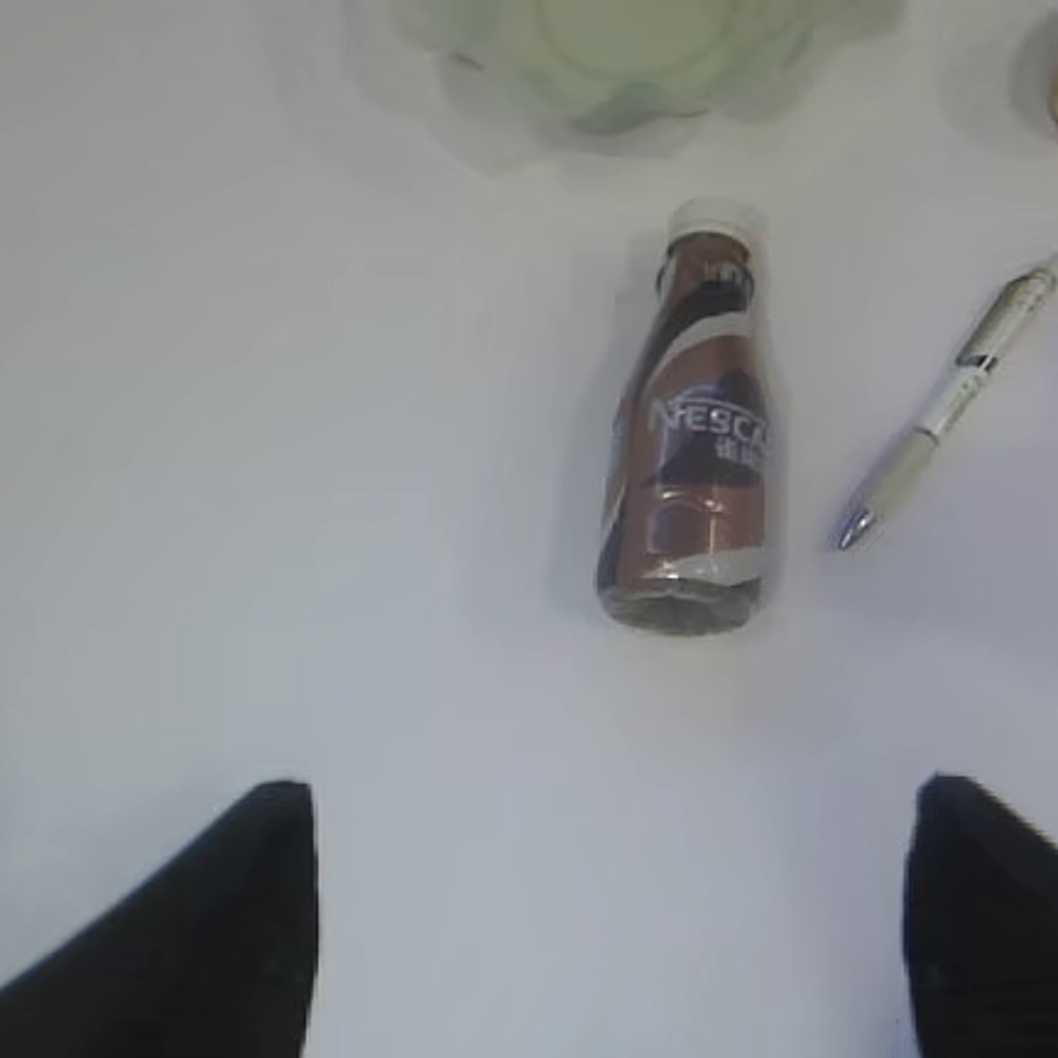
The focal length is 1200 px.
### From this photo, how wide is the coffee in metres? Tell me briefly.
0.054 m wide.

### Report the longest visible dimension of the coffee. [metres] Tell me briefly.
Around 0.166 m long.

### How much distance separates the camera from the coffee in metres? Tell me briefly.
About 0.411 m from the camera.

